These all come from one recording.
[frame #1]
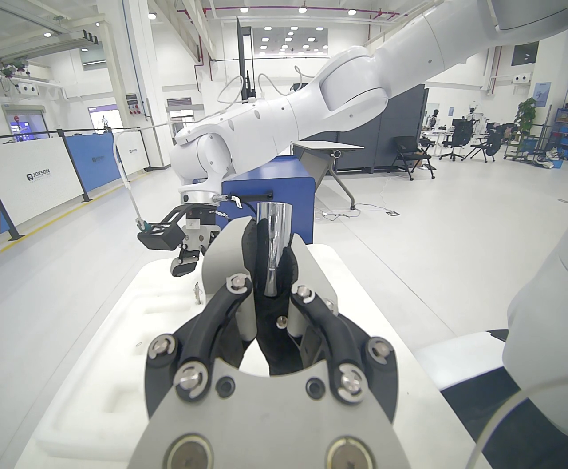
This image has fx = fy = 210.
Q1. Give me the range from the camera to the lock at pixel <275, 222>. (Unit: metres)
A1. 0.12

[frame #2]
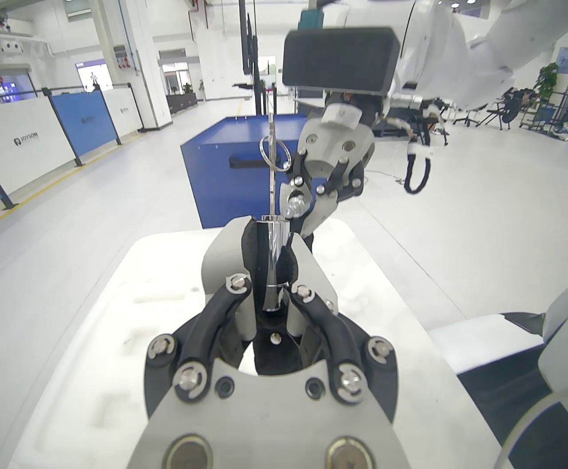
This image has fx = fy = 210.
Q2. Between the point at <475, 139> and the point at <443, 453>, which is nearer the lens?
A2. point at <443, 453>

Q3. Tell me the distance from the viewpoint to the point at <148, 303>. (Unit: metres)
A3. 0.37

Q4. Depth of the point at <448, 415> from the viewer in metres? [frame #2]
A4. 0.24

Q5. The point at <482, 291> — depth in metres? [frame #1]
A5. 1.32

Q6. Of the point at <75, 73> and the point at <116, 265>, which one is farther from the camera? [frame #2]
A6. point at <75, 73>

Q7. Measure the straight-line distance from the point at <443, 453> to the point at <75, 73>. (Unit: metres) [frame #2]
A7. 6.78

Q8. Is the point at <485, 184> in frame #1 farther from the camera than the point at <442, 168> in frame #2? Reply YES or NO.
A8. YES

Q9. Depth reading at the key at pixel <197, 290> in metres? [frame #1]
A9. 0.47

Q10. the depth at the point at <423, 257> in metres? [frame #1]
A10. 1.70

